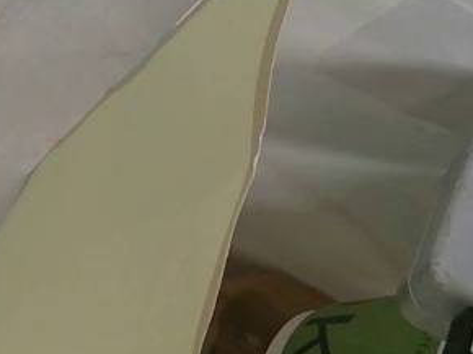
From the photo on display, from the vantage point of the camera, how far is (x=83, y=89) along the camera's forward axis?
363 millimetres

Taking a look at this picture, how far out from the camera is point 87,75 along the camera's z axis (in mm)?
365

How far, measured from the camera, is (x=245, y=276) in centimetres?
32.1

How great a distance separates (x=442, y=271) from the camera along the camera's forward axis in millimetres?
129

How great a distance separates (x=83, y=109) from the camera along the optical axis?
1.184ft

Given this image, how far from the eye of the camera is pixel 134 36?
1.264ft

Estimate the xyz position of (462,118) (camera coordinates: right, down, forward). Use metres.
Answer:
(0.066, -0.017, 0.194)

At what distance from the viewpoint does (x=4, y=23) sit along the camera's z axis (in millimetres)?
348

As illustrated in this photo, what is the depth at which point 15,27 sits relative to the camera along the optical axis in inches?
13.80

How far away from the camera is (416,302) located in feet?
0.462
